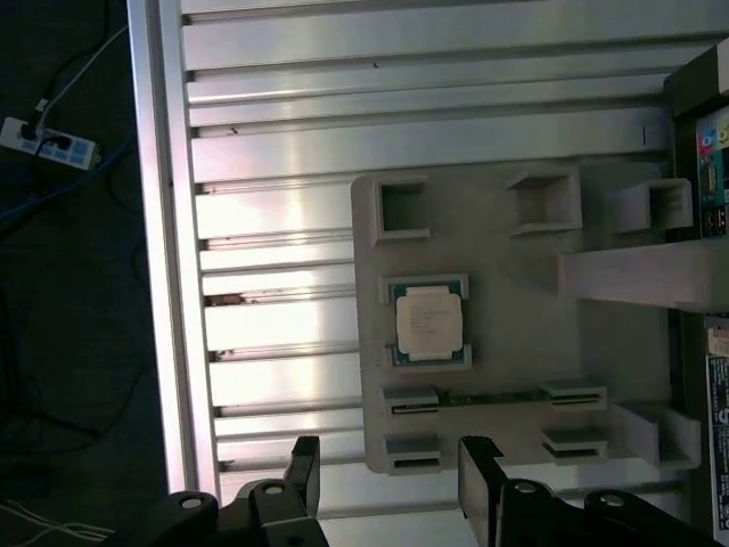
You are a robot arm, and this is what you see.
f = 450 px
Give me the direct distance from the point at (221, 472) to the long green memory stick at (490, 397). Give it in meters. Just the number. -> 0.199
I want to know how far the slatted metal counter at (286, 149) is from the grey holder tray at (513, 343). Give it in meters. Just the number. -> 0.208
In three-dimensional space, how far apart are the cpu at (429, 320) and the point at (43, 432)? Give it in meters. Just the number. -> 1.267
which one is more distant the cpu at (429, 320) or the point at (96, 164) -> point at (96, 164)
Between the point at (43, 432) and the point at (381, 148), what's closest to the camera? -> point at (381, 148)
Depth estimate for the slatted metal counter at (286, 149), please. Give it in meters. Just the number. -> 0.317
